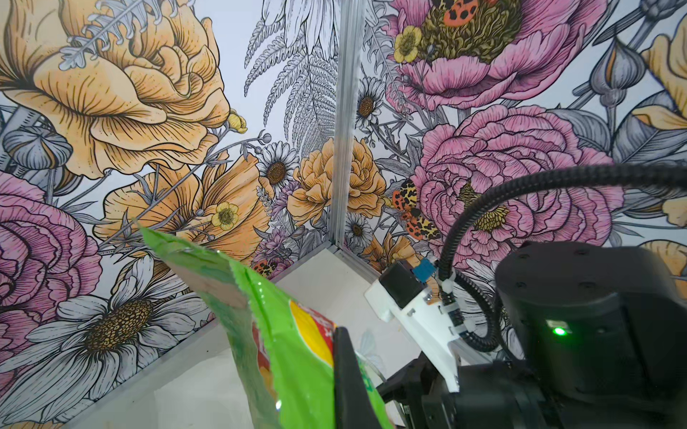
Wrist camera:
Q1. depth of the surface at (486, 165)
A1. Approximately 45.9 centimeters.

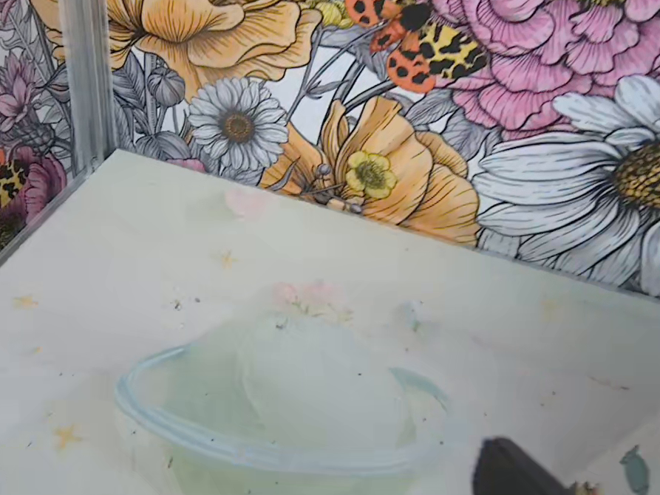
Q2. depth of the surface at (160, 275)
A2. Approximately 47.7 centimeters.

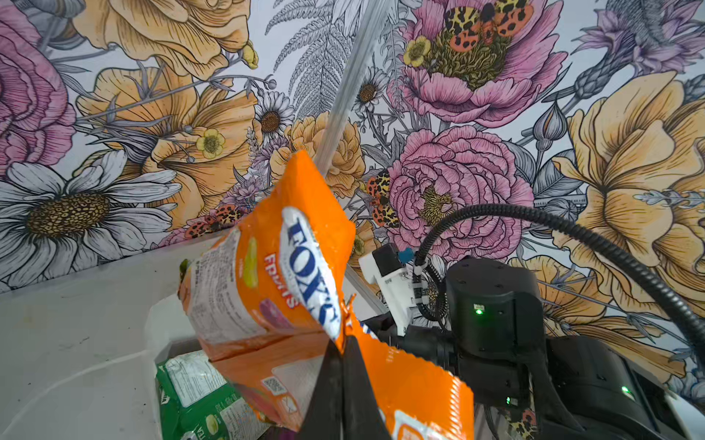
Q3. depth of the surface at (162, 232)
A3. Approximately 57.9 centimeters.

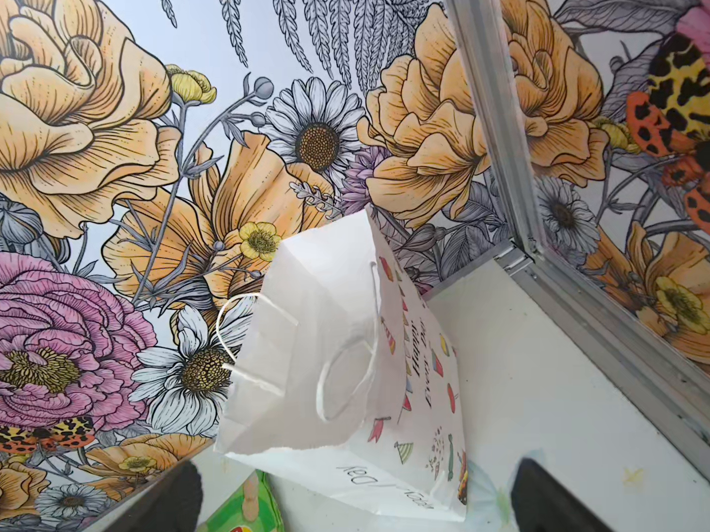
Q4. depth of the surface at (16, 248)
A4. Approximately 39.5 centimeters.

